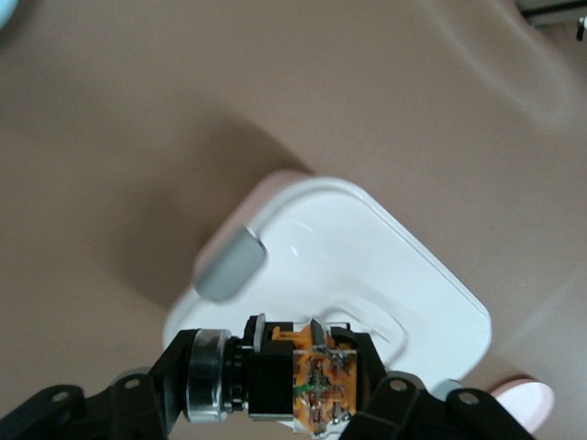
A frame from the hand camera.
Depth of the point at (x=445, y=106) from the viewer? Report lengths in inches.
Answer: 17.7 inches
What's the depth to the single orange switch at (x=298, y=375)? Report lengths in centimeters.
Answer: 12.8 centimeters
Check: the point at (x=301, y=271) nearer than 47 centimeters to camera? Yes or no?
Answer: yes
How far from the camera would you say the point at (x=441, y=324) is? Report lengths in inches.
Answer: 14.8 inches
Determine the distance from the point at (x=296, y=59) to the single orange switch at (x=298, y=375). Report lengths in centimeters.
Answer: 34.9 centimeters
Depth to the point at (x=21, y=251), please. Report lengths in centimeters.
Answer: 38.9 centimeters
